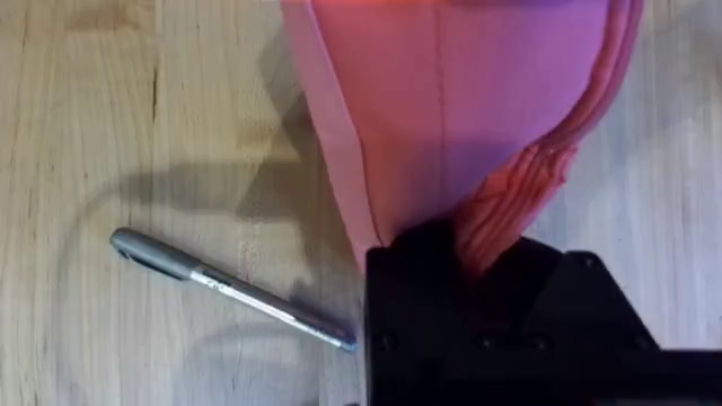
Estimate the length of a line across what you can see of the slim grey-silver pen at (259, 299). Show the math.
Real size ~ 14.5 cm
Edge pixels: (110, 235), (357, 342)
Apparent size = sqrt((357 - 110)**2 + (342 - 235)**2) = 269 px
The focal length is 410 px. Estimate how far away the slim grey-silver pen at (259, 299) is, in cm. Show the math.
Distance = focal length * real size / apparent size = 410 * 14.5 / 269 = 22.1 cm
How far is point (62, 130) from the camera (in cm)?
22.1
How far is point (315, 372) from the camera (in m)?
0.23
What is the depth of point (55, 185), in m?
0.22
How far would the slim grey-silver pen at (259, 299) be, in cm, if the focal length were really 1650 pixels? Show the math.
Distance = focal length * real size / apparent size = 1650 * 14.5 / 269 = 88.9 cm
